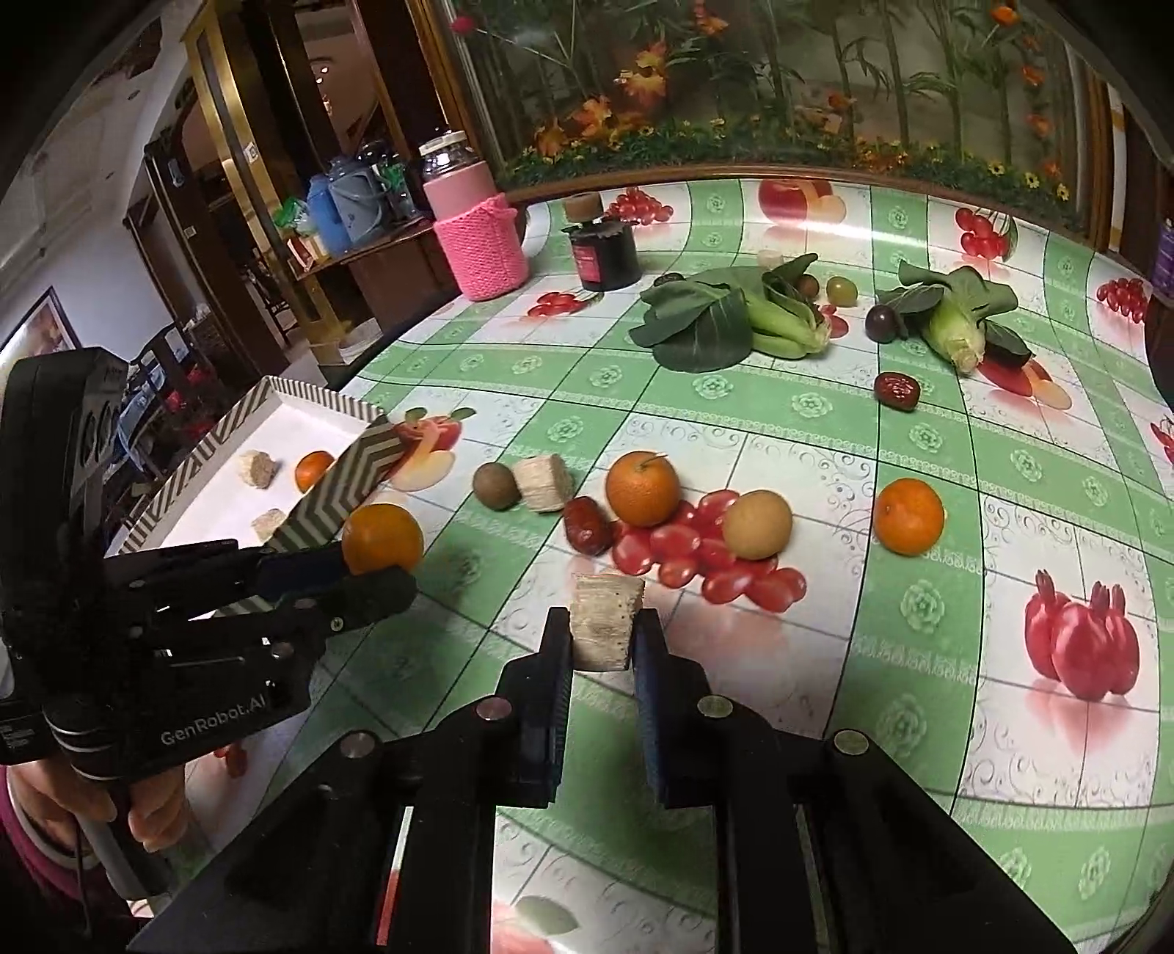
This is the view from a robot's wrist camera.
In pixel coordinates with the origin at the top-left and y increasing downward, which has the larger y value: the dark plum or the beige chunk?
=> the beige chunk
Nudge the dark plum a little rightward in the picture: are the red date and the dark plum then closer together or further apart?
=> further apart
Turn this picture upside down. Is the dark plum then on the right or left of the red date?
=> left
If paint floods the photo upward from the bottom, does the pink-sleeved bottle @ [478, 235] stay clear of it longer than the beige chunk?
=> yes
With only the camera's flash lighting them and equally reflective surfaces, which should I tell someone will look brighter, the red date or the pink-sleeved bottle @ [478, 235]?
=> the red date
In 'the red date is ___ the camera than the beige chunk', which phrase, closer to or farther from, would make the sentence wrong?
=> closer to
